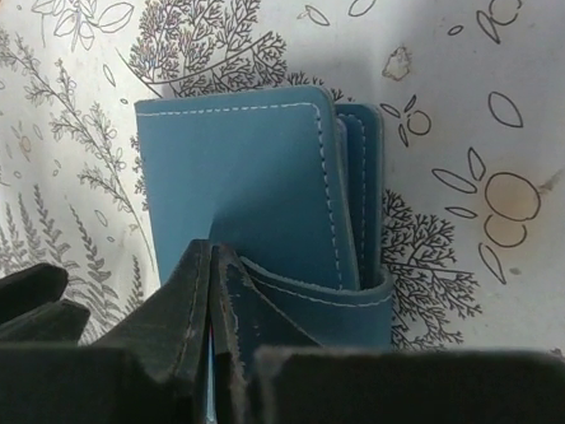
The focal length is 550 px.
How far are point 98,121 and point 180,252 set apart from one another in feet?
0.233

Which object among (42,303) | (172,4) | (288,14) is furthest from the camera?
(42,303)

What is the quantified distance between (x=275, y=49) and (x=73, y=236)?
139 millimetres

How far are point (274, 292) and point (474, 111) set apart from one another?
5.9 centimetres

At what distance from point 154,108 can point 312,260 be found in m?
0.061

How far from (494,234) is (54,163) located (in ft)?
0.585

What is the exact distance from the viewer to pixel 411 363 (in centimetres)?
3.5

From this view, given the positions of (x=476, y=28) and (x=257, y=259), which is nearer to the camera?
(x=476, y=28)

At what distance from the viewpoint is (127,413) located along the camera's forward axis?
3.6 cm

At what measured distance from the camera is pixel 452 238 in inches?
5.10

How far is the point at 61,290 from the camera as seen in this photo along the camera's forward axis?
0.686 ft

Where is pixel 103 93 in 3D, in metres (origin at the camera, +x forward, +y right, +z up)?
(0.191, -0.065, 0.043)

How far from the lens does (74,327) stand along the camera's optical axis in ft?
0.603

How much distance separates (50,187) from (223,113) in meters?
0.136

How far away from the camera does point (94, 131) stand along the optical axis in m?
0.202

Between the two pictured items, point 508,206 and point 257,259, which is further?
point 257,259

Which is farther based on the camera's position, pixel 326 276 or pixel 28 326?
pixel 28 326

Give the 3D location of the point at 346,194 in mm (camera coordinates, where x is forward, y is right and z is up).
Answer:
(124, 14, 4)

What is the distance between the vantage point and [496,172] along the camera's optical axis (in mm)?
119

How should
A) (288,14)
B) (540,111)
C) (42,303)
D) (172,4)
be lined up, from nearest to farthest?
(540,111) < (288,14) < (172,4) < (42,303)

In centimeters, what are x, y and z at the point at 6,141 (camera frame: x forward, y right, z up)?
(24.8, -13.2, 3.3)

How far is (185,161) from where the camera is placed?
0.483 feet

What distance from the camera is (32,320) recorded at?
0.577 feet
